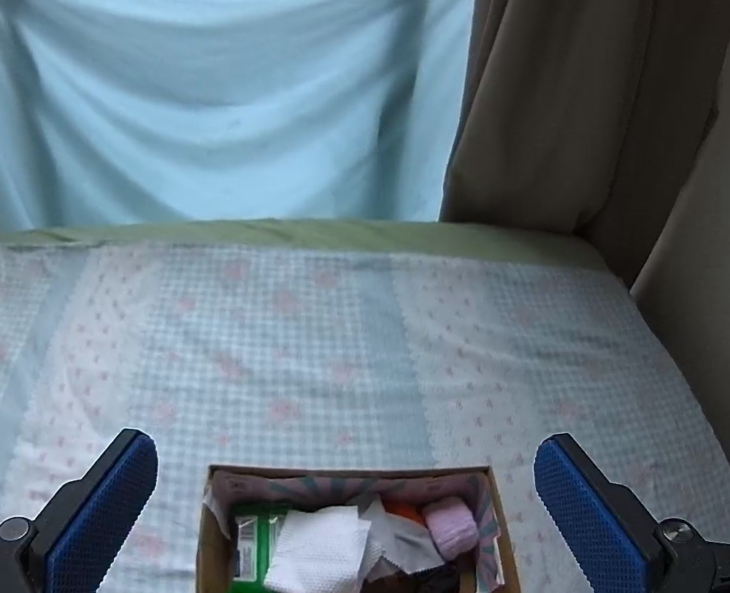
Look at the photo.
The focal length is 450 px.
The bed at column 347, row 335 is at a depth of 71cm.
As far as I can tell, the cardboard box at column 501, row 561 is 40cm from the camera.
As far as I can tell, pixel column 77, row 584 is 6cm from the camera.
The depth of pixel column 655, row 190 is 89cm.
In camera coordinates, pixel column 434, row 429 has a depth of 61cm.
The estimated distance from the bed at column 347, row 335 to the cardboard box at column 501, row 561 is 42cm.
